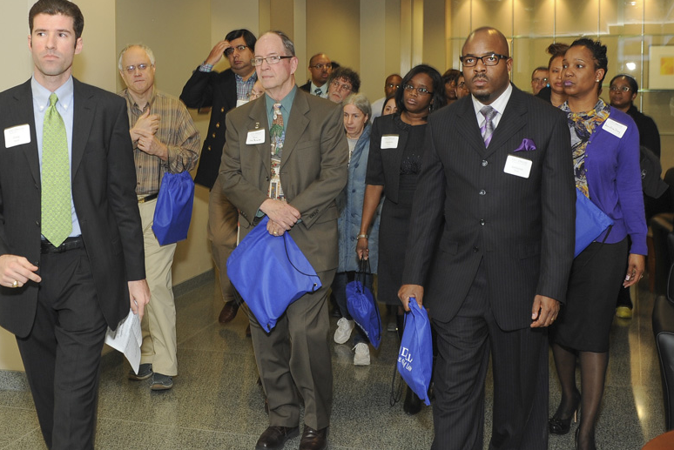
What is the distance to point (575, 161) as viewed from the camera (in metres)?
3.69

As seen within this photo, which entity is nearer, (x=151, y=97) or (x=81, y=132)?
(x=81, y=132)

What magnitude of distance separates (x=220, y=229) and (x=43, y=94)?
3.25 m

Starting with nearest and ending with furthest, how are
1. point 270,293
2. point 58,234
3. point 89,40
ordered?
1. point 58,234
2. point 270,293
3. point 89,40

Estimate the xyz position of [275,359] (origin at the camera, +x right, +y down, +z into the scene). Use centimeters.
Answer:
(-30, 66, 394)

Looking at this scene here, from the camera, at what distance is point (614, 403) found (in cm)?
467

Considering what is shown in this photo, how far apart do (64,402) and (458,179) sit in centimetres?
166

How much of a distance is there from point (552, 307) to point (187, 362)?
9.96 feet

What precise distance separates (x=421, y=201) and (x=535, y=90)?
4577mm

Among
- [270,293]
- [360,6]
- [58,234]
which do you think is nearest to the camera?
[58,234]

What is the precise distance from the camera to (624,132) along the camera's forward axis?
11.9 ft

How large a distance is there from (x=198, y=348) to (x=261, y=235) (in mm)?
2243

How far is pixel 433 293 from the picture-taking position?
3.19 meters

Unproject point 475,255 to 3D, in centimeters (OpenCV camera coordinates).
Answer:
(53, 12, 305)

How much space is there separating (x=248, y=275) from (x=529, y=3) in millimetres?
11970

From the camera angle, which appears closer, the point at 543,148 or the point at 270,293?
the point at 543,148

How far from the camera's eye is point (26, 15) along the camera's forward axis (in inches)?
176

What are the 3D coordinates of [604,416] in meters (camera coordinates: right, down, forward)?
(1.49, 1.06, 4.46)

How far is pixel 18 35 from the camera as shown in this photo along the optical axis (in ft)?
14.6

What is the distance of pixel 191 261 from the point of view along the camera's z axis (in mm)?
7557

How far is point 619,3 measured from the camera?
1383cm

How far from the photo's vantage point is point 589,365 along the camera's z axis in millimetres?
3740

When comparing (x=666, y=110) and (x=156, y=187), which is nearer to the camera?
(x=156, y=187)
